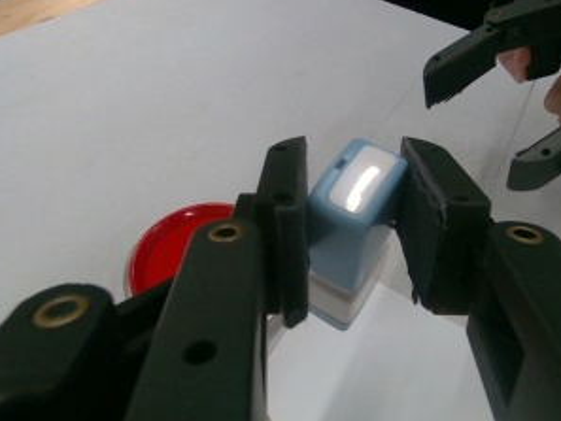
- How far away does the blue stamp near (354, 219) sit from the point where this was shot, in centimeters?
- ~9.3cm
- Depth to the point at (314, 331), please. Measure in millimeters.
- ~197mm
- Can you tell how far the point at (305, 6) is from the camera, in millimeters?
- ~430mm
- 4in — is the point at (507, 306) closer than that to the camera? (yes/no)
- Yes
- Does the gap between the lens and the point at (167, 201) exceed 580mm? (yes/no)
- No
